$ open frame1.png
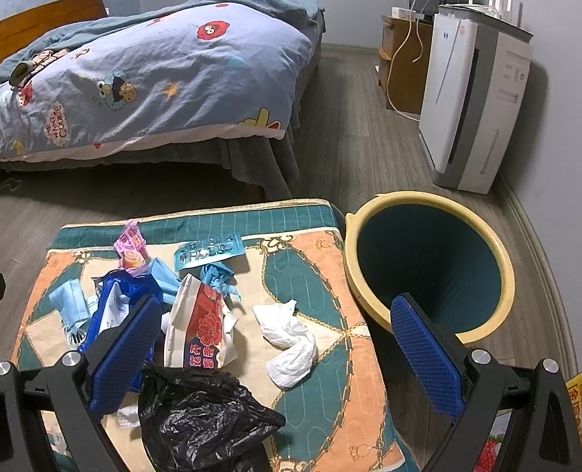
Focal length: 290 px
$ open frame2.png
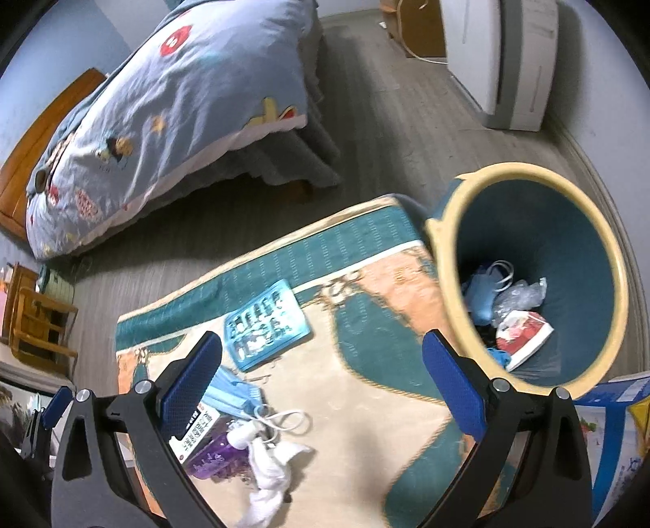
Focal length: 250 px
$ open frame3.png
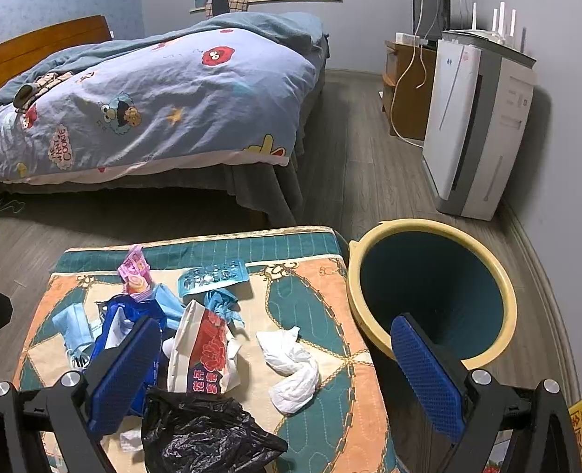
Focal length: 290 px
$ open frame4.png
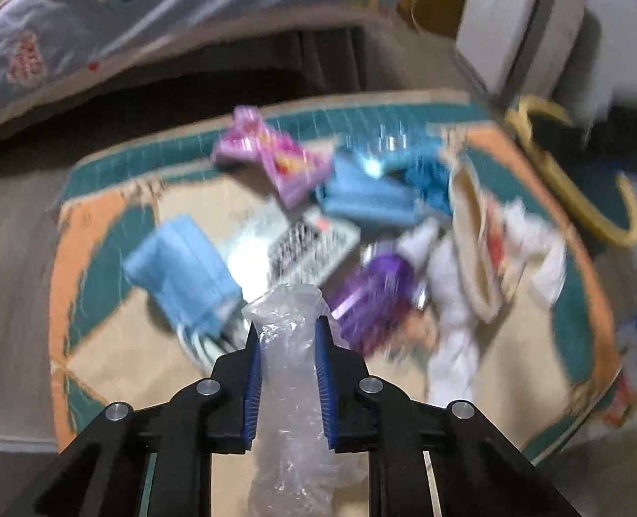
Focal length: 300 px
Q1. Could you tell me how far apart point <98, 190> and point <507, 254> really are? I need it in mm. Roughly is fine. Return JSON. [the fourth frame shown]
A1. {"answer_mm": 360}

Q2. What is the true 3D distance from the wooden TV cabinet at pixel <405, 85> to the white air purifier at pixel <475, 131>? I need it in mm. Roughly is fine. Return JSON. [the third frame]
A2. {"answer_mm": 646}

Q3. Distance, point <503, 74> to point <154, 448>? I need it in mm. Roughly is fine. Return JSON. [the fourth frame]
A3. {"answer_mm": 1066}

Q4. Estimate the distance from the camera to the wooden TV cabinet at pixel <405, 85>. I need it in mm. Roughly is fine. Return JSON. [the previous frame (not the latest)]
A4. {"answer_mm": 1166}

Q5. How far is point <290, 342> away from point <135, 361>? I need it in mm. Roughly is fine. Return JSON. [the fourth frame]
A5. {"answer_mm": 127}

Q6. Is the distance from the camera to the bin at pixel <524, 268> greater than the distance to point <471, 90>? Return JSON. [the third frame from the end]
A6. {"answer": false}

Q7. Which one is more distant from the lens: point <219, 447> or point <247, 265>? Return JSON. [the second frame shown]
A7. {"answer": "point <247, 265>"}

